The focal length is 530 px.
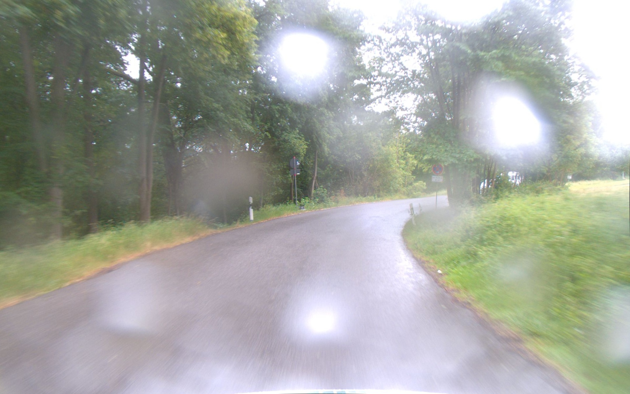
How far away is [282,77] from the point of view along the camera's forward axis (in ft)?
105

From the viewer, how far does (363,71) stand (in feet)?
60.5

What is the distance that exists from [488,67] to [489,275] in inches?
366

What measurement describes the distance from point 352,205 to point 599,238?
2982cm

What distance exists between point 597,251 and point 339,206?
29.1m

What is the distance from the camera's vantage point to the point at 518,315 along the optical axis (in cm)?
655

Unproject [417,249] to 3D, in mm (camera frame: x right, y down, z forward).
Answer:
(2594, 1415, 14103)

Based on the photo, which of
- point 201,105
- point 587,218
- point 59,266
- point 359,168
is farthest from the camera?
point 359,168

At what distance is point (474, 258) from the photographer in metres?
11.0

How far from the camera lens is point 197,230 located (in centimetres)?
1623

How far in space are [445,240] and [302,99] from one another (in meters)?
20.6

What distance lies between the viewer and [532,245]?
801cm

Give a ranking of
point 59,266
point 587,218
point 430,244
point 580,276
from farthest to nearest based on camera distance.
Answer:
1. point 430,244
2. point 59,266
3. point 587,218
4. point 580,276

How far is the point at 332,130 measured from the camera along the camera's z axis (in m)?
41.7

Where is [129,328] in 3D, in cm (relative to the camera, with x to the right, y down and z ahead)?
(-208, 140, 580)

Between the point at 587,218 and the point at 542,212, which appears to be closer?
the point at 587,218

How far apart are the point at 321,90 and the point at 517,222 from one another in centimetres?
2582

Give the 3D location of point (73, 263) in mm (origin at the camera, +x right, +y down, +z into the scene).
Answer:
(-4329, 1170, 9295)

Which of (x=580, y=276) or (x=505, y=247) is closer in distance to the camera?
(x=580, y=276)

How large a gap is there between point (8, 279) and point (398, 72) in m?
14.2

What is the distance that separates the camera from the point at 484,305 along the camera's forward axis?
7.33 m

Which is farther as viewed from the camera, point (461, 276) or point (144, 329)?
point (461, 276)

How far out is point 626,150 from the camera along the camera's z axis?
3087 inches
